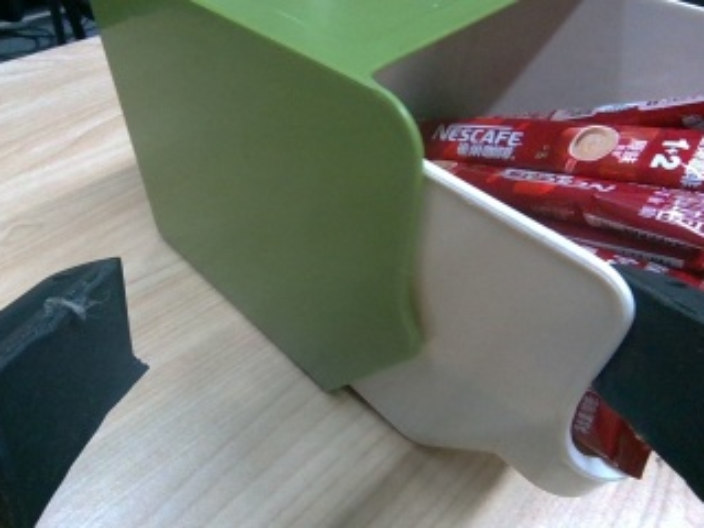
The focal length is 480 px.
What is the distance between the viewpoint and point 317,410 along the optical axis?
0.182 meters

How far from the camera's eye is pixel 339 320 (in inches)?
5.68

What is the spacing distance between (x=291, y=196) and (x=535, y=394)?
7.5 centimetres

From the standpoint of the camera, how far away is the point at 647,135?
14.5cm

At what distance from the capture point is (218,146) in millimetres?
141

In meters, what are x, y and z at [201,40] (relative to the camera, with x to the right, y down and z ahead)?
(-0.039, -0.057, 0.120)

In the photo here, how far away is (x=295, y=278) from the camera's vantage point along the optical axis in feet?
0.493

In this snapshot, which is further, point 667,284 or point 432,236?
point 432,236

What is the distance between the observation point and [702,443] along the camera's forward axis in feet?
0.232

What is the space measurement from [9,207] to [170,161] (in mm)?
133

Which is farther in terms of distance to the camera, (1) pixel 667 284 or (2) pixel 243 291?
(2) pixel 243 291

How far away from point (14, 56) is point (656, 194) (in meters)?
2.035

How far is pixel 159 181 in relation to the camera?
0.192 meters

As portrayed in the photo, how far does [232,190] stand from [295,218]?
0.032m

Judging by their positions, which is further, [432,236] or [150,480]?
[150,480]

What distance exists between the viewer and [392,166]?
0.316ft

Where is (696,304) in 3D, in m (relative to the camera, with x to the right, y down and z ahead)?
(0.048, 0.006, 0.071)

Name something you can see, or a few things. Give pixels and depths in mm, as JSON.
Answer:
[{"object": "white drawer", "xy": [507, 364], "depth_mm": 100}, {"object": "green cover", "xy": [265, 174], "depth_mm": 132}]
